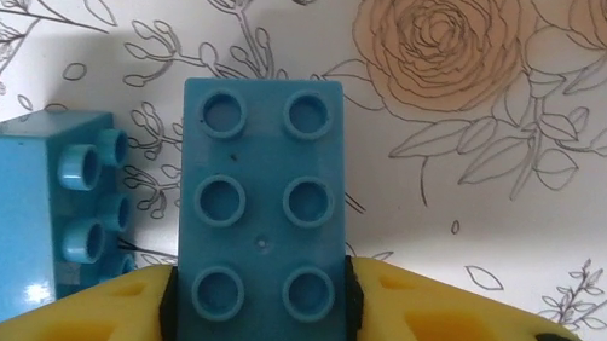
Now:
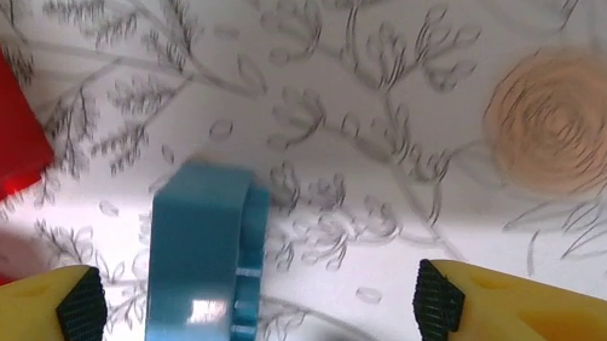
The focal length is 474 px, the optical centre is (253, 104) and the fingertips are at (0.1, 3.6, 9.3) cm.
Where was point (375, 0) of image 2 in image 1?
out of view
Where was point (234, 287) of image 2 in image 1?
[52, 231]
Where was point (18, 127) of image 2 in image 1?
out of view
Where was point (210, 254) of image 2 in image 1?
[23, 198]
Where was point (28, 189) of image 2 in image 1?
out of view
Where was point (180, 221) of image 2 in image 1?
out of view
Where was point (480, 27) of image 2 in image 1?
out of view
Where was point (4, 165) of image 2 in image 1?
out of view
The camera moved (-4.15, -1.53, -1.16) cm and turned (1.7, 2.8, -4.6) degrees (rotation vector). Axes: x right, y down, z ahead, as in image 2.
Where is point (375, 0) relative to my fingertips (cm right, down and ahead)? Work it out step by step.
In image 1: out of view, so can't triangulate
Estimated depth ≈ 12.2 cm
Right of the camera = (x − centre x) × depth ÷ focal length = (375 − 253) × 12.2 ÷ 474 = 3.1 cm
Down from the camera = (y − centre y) × depth ÷ focal length = (0 − 104) × 12.2 ÷ 474 = -2.7 cm
From the fingertips = (right, down, depth) − fingertips = (3.1, -2.7, 12.2) − (0.1, 3.6, 9.3) = (3.0, -6.3, 2.9) cm
Between the fingers? no
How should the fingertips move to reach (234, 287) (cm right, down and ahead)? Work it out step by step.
In image 1: (52, 231)
Lens distortion: small
With the camera's turn undone = (52, 231) rotated by (-1.7, -2.8, 4.6) degrees = (12, 231)
Disparity in x = 12 − 234 = -222 px
Pixels from centre = 12 − 253 = -241 px
Depth = (focal length × move right − pixels from centre × move ahead) ÷ disparity = (474 × (-4.15) − (-241) × (-1.16)) ÷ (-222) = (-1967.1 − 279.56) ÷ (-222) = -2246.66 ÷ (-222) = 10.1 cm
Right of the camera = (x − centre x) × depth ÷ focal length = (234 − 253) × 10.1 ÷ 474 = -0.4 cm
Down from the camera = (y − centre y) × depth ÷ focal length = (287 − 104) × 10.1 ÷ 474 = 3.9 cm
From the fingertips = (right, down, depth) − fingertips = (-0.4, 3.9, 10.1) − (0.1, 3.6, 9.3) = (-0.5, 0.3, 0.8) cm
Between the fingers? maybe
